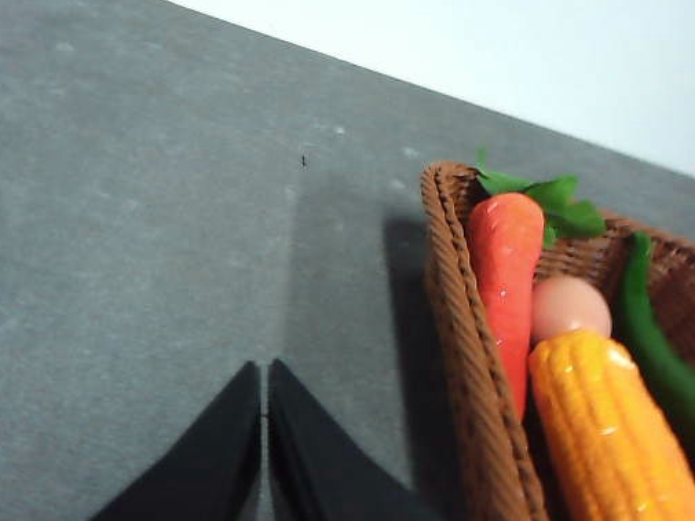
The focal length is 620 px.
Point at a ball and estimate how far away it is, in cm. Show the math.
Position in the image: (570, 307)
Edges: (532, 310), (607, 305)
Size in the image = √((607 − 532)² + (310 − 305)²) = 75 px
True size ≈ 4.1 cm
Distance = focal length × true size / size in the image = 620 × 4.1 / 75 = 33.9 cm
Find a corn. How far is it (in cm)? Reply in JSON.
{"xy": [613, 448], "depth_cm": 23.9}
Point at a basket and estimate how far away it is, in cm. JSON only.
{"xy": [475, 407], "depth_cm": 22.5}
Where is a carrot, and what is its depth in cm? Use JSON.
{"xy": [505, 289], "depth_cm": 31.9}
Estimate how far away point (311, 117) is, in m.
0.565
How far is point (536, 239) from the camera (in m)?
0.343
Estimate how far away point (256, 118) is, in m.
0.529
